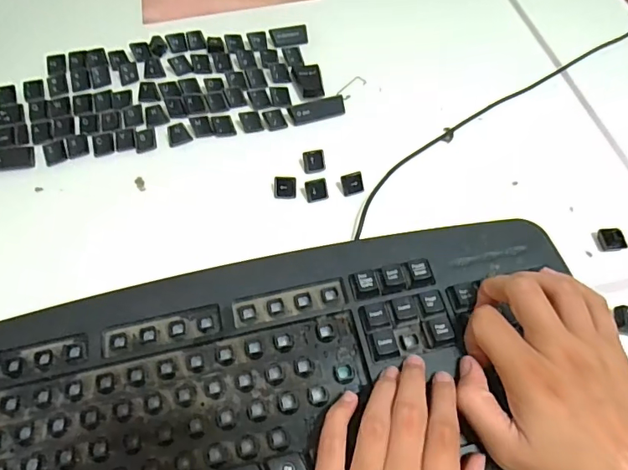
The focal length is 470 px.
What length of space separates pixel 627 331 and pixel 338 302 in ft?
0.641

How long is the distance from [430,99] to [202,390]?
321mm

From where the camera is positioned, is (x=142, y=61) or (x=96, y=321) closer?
(x=96, y=321)

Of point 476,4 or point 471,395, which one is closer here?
point 471,395

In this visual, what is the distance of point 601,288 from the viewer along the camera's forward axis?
0.342 meters

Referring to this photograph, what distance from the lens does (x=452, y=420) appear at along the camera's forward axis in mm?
254

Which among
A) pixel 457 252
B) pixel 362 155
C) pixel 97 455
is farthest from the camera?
pixel 362 155

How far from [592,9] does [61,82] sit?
54.5 cm

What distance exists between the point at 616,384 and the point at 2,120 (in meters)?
0.502

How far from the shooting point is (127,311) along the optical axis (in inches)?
12.41

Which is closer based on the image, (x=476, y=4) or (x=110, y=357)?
(x=110, y=357)

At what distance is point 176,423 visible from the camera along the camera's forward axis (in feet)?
0.937

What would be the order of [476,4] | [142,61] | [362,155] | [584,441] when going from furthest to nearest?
[476,4] → [142,61] → [362,155] → [584,441]

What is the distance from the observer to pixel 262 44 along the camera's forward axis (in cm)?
46.4

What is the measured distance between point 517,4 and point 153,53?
0.389 metres

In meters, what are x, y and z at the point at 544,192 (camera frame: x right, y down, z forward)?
(0.189, -0.035, 0.384)

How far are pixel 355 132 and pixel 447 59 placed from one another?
0.434 ft

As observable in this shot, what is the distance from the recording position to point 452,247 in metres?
0.338

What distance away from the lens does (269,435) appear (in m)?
0.283

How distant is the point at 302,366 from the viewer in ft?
0.991

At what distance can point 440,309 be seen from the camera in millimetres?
307

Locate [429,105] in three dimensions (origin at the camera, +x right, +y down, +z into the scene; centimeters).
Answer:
(10.7, -12.0, 43.6)

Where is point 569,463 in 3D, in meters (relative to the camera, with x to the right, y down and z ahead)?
(0.132, 0.119, 0.243)
